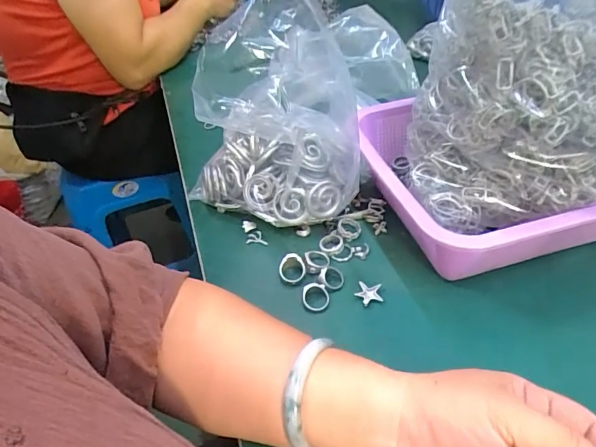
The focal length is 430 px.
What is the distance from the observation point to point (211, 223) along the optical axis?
0.466 meters

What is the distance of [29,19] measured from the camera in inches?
28.03

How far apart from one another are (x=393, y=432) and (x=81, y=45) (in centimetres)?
78.3

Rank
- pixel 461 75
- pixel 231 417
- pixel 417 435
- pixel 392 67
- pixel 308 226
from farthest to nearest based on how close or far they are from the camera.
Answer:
pixel 392 67 > pixel 308 226 > pixel 461 75 > pixel 231 417 > pixel 417 435

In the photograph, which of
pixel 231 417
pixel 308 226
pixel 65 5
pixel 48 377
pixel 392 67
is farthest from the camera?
pixel 65 5

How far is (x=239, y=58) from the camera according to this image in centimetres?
35.0

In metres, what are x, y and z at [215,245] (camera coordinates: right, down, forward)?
(-0.084, 0.023, 0.440)

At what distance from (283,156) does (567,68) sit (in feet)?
0.817

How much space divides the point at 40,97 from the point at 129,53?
0.758 ft

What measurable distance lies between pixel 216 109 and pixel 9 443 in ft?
0.880

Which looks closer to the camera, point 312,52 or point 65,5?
point 312,52

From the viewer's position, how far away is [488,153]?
335 millimetres

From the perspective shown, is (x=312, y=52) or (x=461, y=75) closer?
(x=461, y=75)

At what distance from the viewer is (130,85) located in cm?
74.7

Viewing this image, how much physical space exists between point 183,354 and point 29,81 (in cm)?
75.0

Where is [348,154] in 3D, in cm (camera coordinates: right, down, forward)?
(4.8, -6.6, 41.4)

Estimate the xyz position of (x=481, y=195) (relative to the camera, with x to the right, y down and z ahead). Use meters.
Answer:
(0.148, -0.023, 0.349)

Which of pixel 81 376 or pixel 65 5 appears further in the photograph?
pixel 65 5

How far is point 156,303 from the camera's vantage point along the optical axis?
0.918ft

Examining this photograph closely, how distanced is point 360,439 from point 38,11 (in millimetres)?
798

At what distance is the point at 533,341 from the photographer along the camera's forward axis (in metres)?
0.342

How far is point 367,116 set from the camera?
47.3 cm

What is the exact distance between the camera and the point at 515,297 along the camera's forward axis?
0.366 meters
